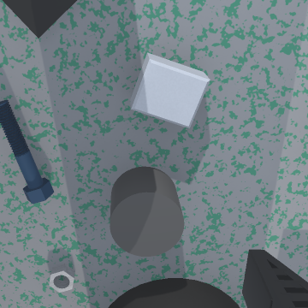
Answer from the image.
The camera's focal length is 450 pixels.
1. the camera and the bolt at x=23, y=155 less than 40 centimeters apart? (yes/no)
yes
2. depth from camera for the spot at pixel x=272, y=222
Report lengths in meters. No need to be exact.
0.24 meters
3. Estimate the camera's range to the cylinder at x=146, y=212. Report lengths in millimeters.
202 millimeters
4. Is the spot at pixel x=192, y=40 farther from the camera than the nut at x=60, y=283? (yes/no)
no
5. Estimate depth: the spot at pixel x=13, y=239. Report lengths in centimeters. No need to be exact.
24 centimeters
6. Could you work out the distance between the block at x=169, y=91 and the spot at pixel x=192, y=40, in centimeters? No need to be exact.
3 centimeters
